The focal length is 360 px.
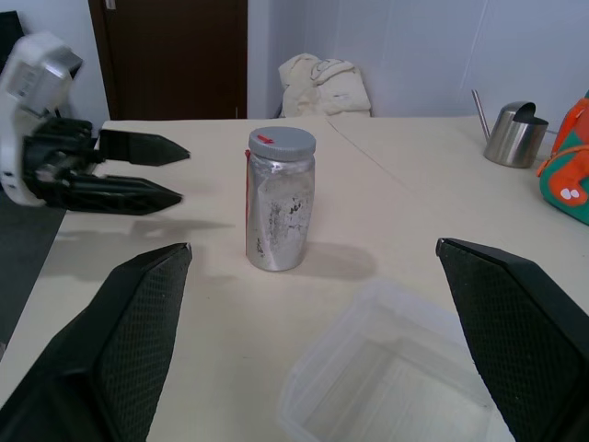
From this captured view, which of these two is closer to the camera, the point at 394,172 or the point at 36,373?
the point at 36,373

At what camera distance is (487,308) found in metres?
0.08

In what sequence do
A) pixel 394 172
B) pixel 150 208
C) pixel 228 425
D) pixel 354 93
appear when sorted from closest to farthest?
pixel 228 425
pixel 150 208
pixel 394 172
pixel 354 93

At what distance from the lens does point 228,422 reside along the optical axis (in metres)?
0.19

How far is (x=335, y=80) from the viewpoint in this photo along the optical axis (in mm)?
1243

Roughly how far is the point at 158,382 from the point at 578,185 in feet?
1.68

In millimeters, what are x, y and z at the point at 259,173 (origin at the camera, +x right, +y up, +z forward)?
(-20, 30, 261)

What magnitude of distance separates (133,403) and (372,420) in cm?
17.6

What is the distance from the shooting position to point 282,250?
0.29 m

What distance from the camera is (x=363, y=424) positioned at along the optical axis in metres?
0.20

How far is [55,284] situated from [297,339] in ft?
0.60

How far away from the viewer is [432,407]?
0.21 m

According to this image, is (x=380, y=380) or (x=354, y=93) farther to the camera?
(x=354, y=93)

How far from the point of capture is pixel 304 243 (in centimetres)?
30.9

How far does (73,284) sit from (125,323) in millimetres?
246

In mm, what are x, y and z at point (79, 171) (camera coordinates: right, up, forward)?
(-147, 31, 256)

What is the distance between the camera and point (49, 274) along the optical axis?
273 millimetres

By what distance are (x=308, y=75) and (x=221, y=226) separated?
1.17m

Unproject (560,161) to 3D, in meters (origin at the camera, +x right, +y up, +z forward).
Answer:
(0.338, 0.066, 0.444)

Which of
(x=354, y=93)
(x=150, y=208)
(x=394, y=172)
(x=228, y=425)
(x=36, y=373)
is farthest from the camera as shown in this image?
(x=354, y=93)

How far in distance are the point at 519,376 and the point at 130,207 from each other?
245mm

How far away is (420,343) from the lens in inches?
9.82

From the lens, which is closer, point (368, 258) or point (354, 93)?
point (368, 258)
